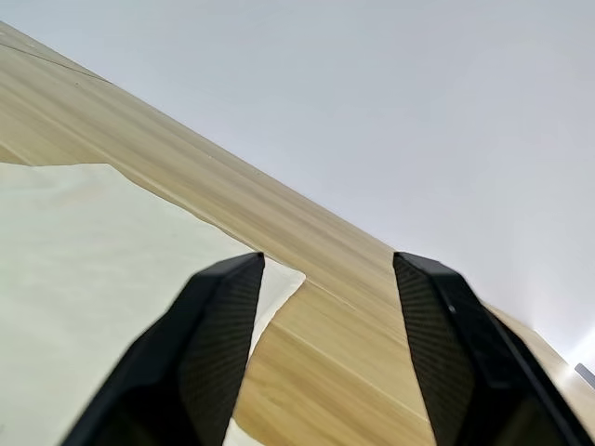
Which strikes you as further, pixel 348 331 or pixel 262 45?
pixel 262 45

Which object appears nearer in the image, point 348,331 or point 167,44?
point 348,331

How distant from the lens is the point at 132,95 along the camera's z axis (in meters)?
0.640

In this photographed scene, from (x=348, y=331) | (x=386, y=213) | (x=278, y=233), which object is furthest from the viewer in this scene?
(x=386, y=213)

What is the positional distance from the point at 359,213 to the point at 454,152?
0.208m

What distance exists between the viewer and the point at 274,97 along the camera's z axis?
0.567m

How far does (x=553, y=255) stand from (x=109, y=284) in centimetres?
72.4

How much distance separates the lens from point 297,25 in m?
0.516

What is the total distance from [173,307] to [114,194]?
31.6 centimetres

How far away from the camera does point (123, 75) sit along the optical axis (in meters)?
0.619

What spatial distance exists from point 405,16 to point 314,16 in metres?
0.158

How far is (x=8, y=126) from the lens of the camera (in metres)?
0.327

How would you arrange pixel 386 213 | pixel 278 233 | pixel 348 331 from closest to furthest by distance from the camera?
pixel 348 331
pixel 278 233
pixel 386 213

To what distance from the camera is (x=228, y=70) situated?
57.0 cm

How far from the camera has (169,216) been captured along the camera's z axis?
32.8cm

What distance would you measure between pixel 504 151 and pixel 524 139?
1.44 inches

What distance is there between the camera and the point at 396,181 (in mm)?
572

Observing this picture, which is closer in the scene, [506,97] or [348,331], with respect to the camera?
[348,331]

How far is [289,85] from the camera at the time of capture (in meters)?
0.553

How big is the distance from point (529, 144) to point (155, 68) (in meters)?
0.749

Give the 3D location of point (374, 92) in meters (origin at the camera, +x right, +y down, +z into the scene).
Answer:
(0.135, -0.274, 0.527)

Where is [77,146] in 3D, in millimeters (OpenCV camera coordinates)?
(-287, -119, 361)

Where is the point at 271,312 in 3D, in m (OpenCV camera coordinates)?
(-0.031, 0.073, 0.283)
